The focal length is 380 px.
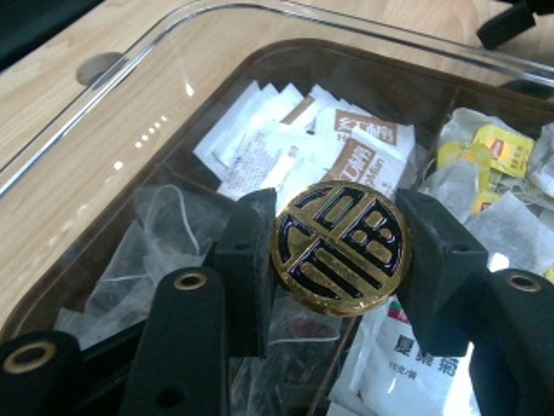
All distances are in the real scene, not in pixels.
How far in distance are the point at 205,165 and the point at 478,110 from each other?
16.6 cm

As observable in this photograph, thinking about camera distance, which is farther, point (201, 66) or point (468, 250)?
point (201, 66)

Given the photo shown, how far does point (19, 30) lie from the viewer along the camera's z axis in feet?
2.381

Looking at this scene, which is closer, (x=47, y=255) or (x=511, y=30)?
(x=47, y=255)

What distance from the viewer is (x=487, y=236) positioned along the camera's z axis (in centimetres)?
17.8

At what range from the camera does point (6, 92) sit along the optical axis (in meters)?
0.351

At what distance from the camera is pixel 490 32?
11.94 inches

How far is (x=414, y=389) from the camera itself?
14.6cm

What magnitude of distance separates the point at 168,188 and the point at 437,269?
0.158 meters

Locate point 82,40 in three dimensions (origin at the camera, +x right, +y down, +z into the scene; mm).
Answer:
(-193, -167, 384)

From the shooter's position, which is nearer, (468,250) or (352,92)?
(468,250)

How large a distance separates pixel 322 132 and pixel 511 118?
0.110m

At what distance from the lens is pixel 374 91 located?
25.1cm

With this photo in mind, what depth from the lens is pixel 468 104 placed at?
218 mm

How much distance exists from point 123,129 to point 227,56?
0.377 feet

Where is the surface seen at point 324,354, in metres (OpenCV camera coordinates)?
(0.019, 0.058, 0.149)

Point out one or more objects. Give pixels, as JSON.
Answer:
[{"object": "round gold-and-black knob", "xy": [340, 260]}]

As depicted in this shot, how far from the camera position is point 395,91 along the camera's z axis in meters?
0.242
